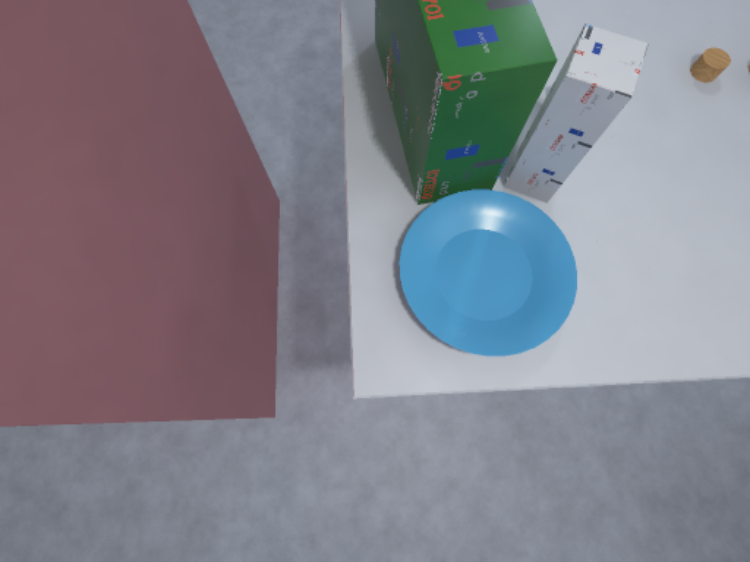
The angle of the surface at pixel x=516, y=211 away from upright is 63 deg.
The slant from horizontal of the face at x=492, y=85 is 90 deg.
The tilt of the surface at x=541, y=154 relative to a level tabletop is 90 deg.
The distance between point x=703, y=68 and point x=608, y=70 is 30.6 centimeters.
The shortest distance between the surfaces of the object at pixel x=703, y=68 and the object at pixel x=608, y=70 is 22.2 centimeters.
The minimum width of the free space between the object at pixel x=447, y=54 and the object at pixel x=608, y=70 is 1.6 centimeters.
